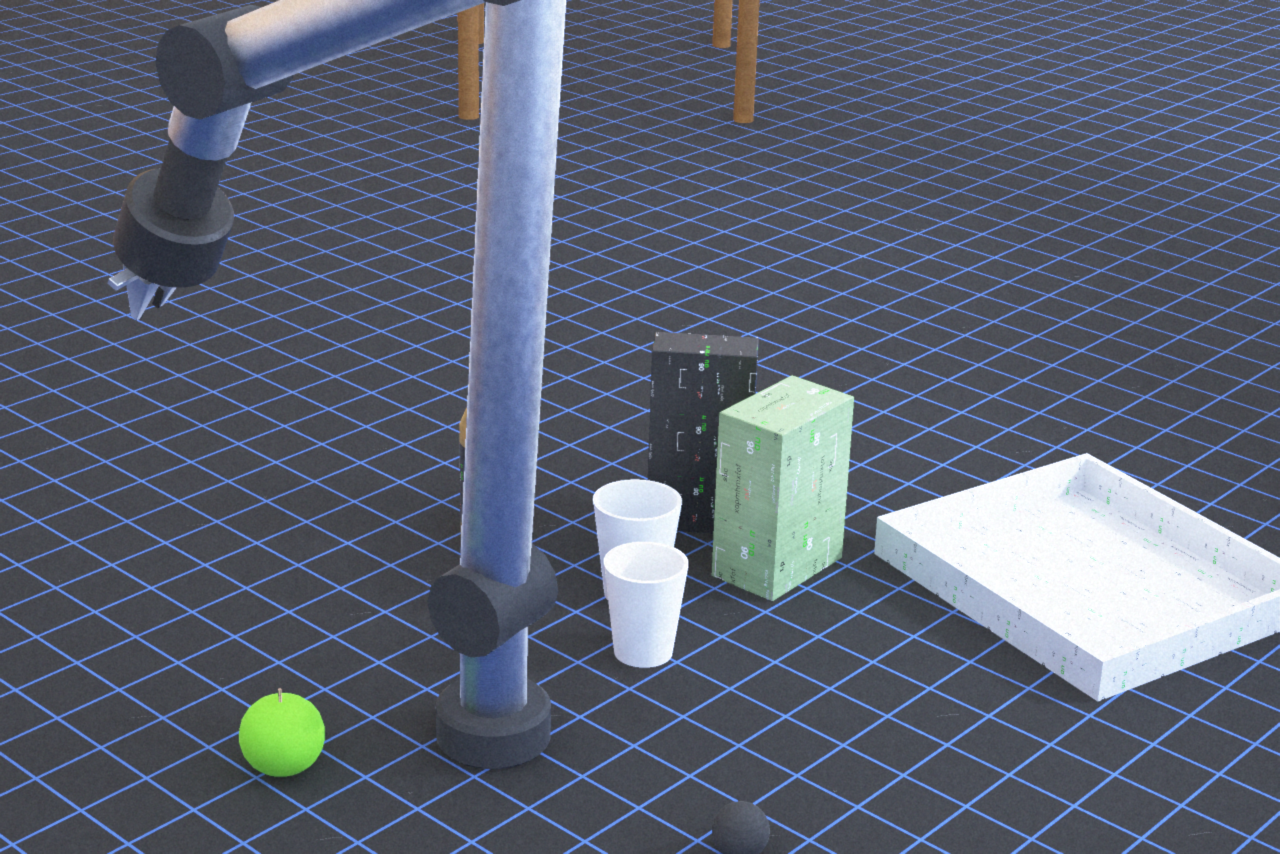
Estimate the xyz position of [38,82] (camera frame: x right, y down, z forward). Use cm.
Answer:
(-85.4, -48.9, 307.8)

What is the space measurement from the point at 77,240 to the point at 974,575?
1232 mm

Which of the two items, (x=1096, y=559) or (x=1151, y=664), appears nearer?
(x=1151, y=664)

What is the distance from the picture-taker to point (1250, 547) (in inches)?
72.51

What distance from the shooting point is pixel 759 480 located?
1773mm

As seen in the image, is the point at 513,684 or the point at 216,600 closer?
the point at 513,684

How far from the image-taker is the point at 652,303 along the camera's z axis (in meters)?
2.394

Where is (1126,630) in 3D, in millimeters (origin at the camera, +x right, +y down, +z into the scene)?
(398, 167, 1776)

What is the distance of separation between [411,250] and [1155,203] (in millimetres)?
947

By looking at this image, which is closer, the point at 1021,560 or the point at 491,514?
the point at 491,514

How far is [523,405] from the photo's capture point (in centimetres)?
146.6

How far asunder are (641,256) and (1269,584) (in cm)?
93.2

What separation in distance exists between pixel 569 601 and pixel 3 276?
3.106 ft

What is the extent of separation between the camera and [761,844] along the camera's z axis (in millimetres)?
1473

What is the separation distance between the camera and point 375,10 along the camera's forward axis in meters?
1.389

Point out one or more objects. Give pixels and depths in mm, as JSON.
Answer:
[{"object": "tray", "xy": [1089, 573], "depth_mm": 1861}]

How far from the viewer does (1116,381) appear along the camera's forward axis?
7.339 ft

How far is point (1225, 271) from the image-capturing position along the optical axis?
2.531 m
